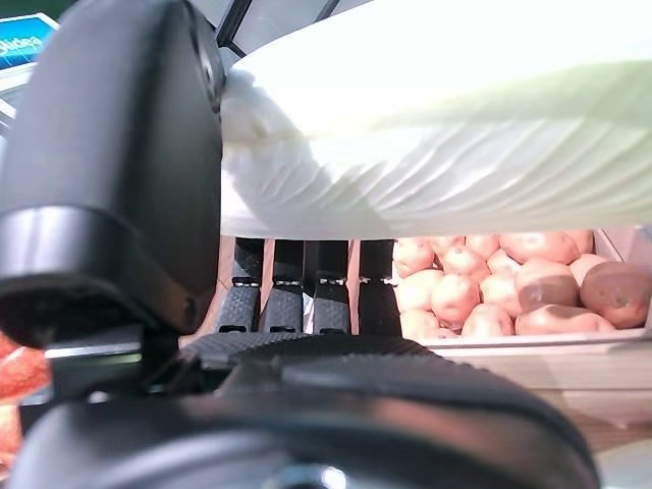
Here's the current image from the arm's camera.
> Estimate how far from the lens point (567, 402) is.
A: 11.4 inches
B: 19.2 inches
A
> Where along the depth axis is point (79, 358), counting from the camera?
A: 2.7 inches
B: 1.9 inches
B
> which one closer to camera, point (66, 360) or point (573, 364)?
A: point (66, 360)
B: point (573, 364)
A
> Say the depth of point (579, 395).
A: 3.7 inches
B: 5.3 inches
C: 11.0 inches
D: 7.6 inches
C
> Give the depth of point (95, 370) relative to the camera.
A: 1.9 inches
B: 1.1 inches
A
